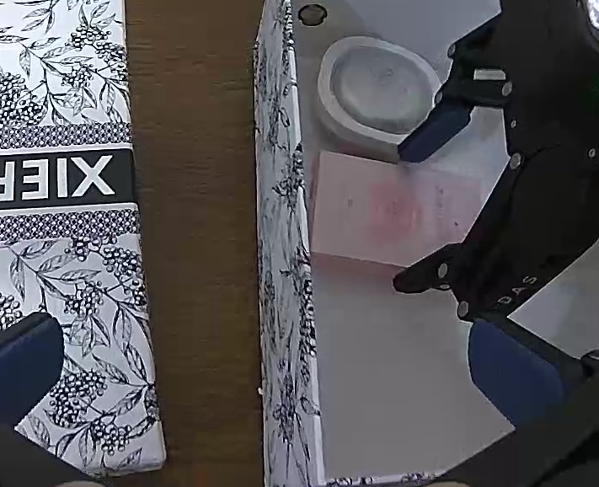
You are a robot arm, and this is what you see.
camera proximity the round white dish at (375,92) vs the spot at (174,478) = spot at (174,478)
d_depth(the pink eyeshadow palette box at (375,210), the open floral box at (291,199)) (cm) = 9.2
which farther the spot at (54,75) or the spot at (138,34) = spot at (138,34)
